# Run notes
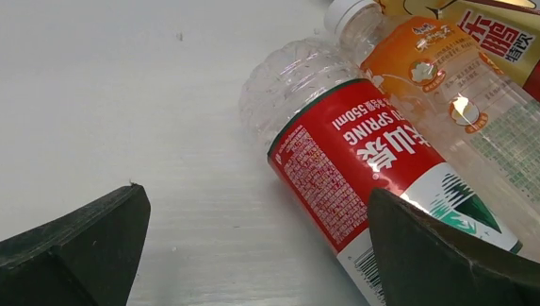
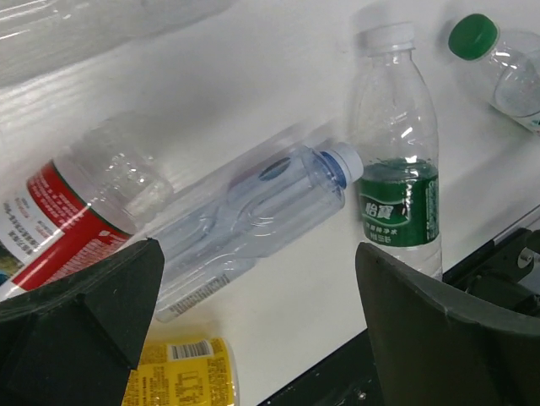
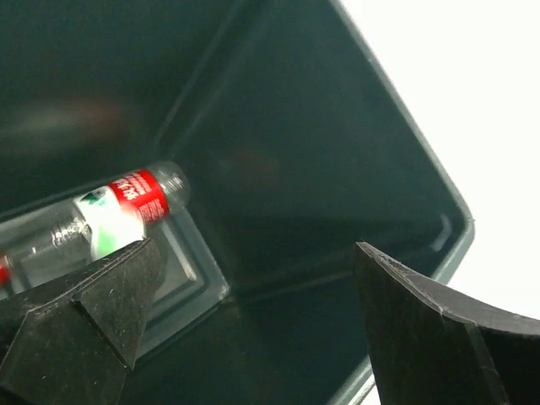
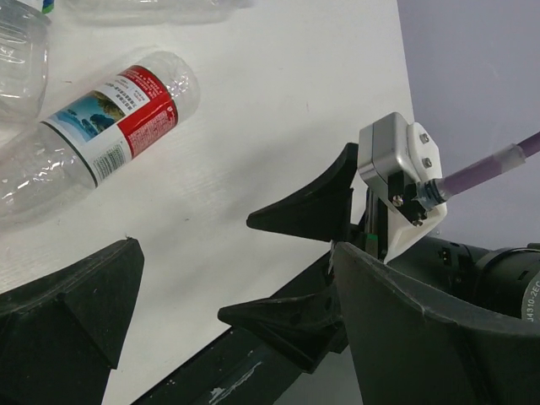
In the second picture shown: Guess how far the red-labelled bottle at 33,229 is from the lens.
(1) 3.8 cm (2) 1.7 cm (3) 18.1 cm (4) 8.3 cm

3

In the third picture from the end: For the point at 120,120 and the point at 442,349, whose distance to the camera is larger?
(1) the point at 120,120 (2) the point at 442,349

1

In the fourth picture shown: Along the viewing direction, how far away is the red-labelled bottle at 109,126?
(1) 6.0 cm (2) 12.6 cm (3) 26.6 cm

3

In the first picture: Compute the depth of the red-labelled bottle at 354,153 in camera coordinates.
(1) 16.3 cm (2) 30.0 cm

1

